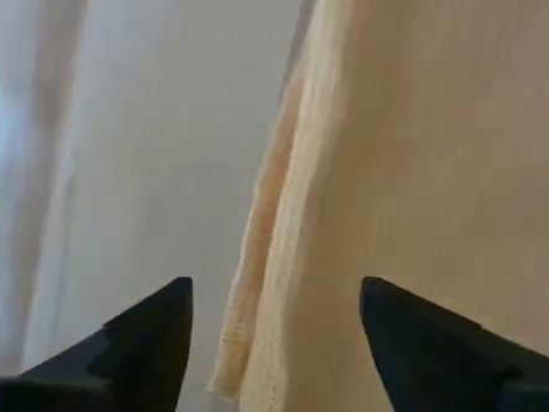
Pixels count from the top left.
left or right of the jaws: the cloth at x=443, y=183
right
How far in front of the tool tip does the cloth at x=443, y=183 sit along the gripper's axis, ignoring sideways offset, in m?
The cloth at x=443, y=183: 0.049 metres.
